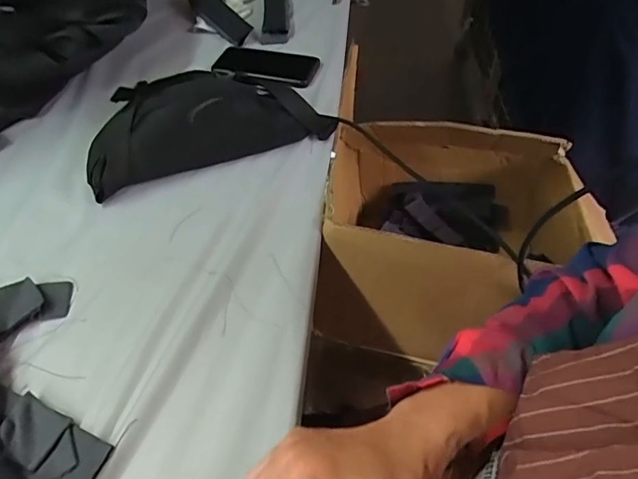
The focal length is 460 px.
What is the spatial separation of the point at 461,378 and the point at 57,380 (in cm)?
35.3

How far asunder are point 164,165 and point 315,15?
422 mm

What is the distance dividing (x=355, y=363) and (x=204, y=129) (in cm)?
37.4

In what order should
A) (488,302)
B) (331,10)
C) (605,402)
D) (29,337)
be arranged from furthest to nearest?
(331,10), (488,302), (29,337), (605,402)

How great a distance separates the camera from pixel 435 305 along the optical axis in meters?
0.546

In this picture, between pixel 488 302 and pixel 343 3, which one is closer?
pixel 488 302

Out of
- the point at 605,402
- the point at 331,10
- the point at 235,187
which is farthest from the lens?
the point at 331,10

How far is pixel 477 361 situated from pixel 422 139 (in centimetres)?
68.1

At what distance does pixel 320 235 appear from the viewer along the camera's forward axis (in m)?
0.518

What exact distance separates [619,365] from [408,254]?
287mm

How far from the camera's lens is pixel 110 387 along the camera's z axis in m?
0.412

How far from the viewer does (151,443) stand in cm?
37.9

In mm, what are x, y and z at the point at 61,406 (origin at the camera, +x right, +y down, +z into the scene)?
(-226, 146, 405)

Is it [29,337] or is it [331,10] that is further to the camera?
[331,10]

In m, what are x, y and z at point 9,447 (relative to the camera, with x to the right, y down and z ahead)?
(-0.247, 0.166, 0.368)

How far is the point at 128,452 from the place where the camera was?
0.374m

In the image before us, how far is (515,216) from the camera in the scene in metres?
1.030

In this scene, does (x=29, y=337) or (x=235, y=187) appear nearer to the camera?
(x=29, y=337)

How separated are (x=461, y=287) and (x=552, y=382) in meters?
0.264

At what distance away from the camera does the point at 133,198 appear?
1.823ft

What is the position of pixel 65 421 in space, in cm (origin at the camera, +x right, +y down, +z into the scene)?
(-21.5, 15.5, 39.2)

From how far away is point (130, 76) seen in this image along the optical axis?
74.5 centimetres

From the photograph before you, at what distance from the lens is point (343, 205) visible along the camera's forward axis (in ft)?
3.271
